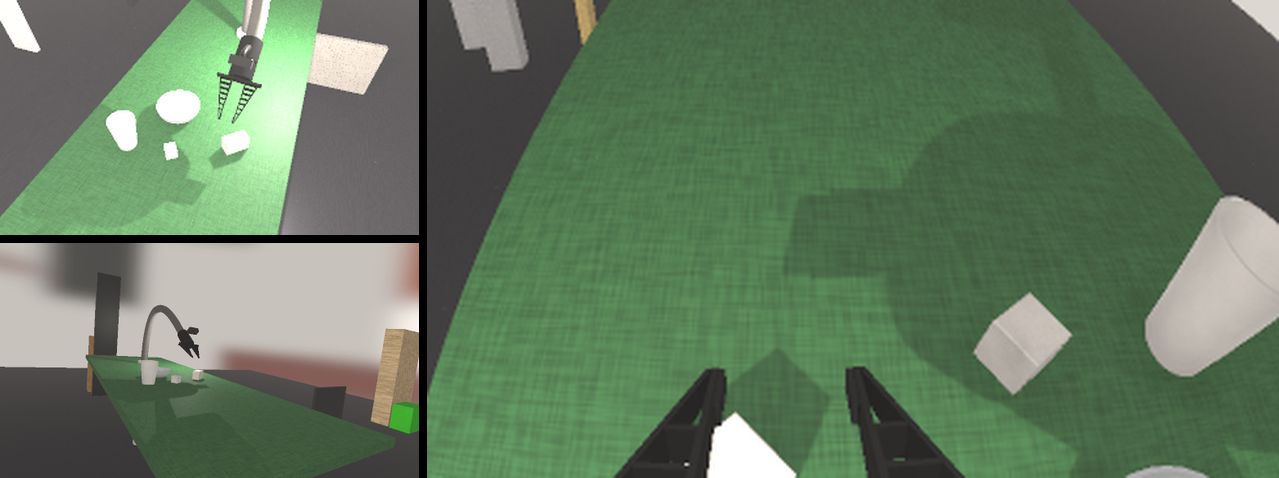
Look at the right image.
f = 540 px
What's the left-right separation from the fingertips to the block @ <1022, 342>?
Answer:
right: 123 millimetres
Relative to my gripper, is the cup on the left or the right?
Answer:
right
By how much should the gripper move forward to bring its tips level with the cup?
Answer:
80 millimetres
